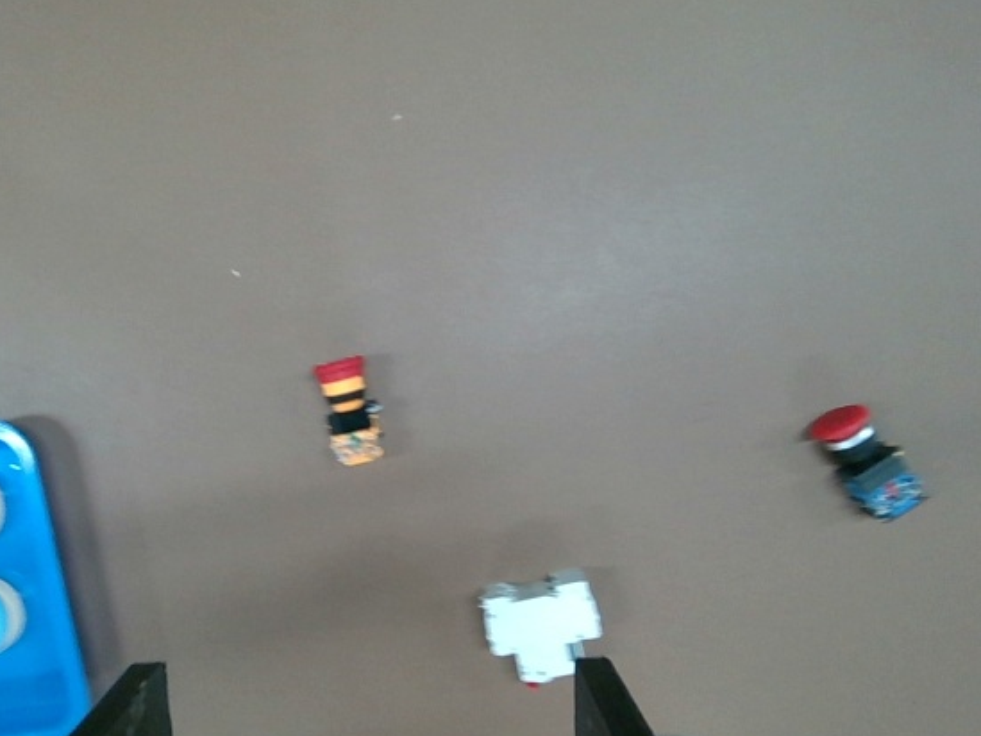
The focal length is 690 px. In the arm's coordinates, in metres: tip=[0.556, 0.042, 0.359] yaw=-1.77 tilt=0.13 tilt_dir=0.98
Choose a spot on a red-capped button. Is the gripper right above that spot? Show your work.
Red-capped button: pixel (844, 422)
Where the gripper would land: (454, 466)
Offset right in the picture ≈ 0.270 m
Offset up in the picture ≈ 0.033 m
Picture right, in the arm's axes = (cos(yaw), sin(yaw)) = (cos(-1.77), sin(-1.77)) = (-0.198, -0.980)
Picture up, in the arm's axes = (-sin(yaw), cos(yaw)) = (0.980, -0.198)
Move = offset right · picture right + offset up · picture up = 0.270 · (-0.198, -0.980) + 0.033 · (0.980, -0.198) = (-0.021, -0.271) m
Target = tip + move = (0.556, 0.042) + (-0.021, -0.271) = (0.535, -0.229) m
Length of the move = √((-0.021)² + (-0.271)²) = 0.272 m
Lined up (within 0.02 m)? 0.272 ≥ 0.02, so no
